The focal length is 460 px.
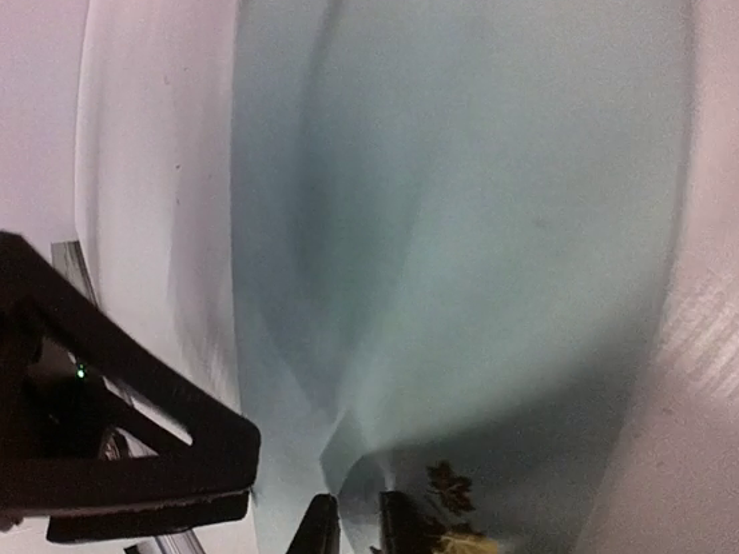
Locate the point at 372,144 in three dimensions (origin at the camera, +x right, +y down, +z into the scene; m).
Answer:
(0.001, -0.025, 0.084)

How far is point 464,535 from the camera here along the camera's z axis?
0.080 m

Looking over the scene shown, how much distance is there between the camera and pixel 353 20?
8.2cm

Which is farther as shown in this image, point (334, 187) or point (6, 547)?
point (6, 547)

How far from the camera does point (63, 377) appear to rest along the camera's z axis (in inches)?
5.13

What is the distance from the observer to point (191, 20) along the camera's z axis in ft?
0.466

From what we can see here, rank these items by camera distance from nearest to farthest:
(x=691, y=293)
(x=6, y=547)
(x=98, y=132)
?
(x=691, y=293)
(x=98, y=132)
(x=6, y=547)

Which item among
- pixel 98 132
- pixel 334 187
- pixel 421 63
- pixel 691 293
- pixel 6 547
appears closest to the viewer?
pixel 691 293

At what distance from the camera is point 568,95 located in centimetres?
5.4

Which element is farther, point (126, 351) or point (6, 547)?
point (6, 547)

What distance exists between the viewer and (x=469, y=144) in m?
0.067

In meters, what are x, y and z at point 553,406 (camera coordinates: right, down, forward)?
(0.027, 0.019, 0.063)

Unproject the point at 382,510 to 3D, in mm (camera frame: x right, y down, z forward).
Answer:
(3, 48, 86)

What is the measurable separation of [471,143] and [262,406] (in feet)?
0.347

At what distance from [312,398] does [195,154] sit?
0.094 meters

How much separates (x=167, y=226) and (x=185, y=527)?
0.122 m

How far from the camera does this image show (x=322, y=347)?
0.106m

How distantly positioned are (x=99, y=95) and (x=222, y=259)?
0.850 ft

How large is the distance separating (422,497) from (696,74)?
0.289 feet

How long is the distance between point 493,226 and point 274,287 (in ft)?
0.226

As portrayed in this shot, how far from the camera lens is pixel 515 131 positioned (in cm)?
6.1

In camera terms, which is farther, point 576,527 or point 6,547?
point 6,547

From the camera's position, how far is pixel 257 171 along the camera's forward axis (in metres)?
0.118
